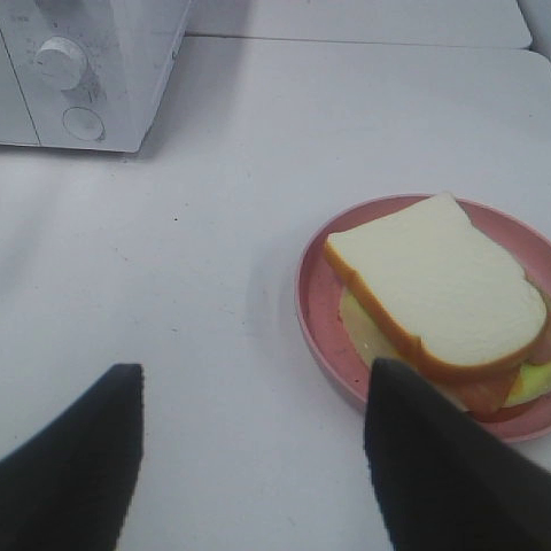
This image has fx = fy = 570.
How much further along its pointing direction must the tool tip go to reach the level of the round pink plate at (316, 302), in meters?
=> 0.274 m
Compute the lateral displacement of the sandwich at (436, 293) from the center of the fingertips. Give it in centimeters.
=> right: 12.1 cm
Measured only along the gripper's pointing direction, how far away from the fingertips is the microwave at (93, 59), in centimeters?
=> 38.5 cm
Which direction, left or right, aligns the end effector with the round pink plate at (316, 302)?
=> right
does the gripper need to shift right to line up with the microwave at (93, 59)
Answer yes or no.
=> no
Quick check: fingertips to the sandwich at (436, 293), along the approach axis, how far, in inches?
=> 9.0 in
